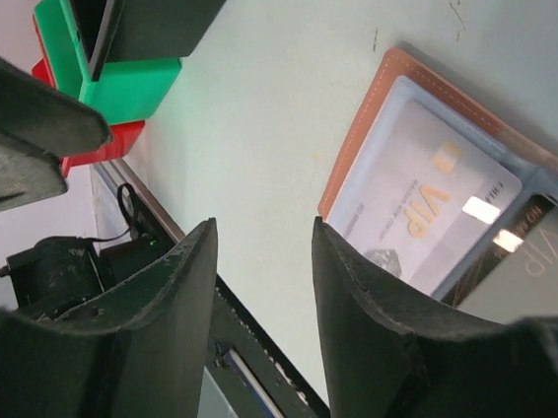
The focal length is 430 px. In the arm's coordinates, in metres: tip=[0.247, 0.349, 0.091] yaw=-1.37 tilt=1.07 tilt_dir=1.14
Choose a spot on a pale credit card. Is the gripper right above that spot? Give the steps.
Pale credit card: at (425, 195)
Where the gripper would land: (394, 189)
Offset right in the picture ~ 0.015 m
Offset up in the picture ~ 0.001 m
Picture right, in the arm's axes = (cos(yaw), sin(yaw)) = (cos(-1.37), sin(-1.37)) = (0.199, -0.980)
Picture up, in the arm's axes = (-sin(yaw), cos(yaw)) = (0.980, 0.199)
Move = offset right * picture right + offset up * picture up = 0.015 * (0.199, -0.980) + 0.001 * (0.980, 0.199) = (0.004, -0.015) m
Target = tip + move = (0.247, 0.349) + (0.004, -0.015) = (0.251, 0.334) m
Distance to move = sqrt(0.004**2 + (-0.015)**2) = 0.016 m
Lined up (within 0.02 m)? 0.016 < 0.02, so yes
